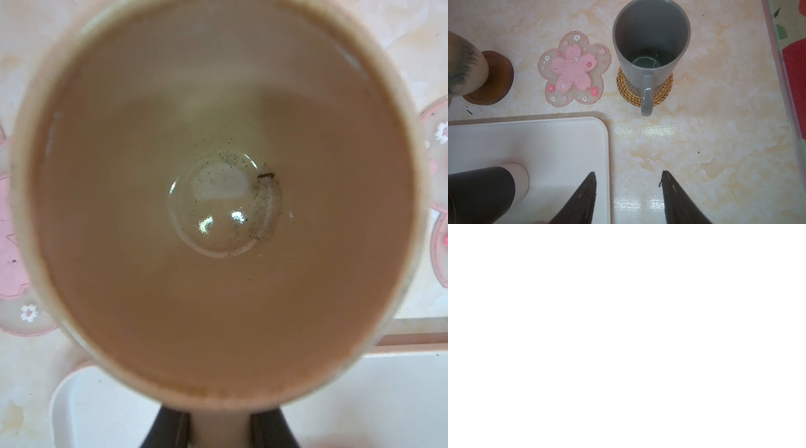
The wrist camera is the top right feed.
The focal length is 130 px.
delta to the brown coaster at (500, 83) (gripper frame): left: 25.7 cm; up: 1.4 cm; forward: 18.8 cm
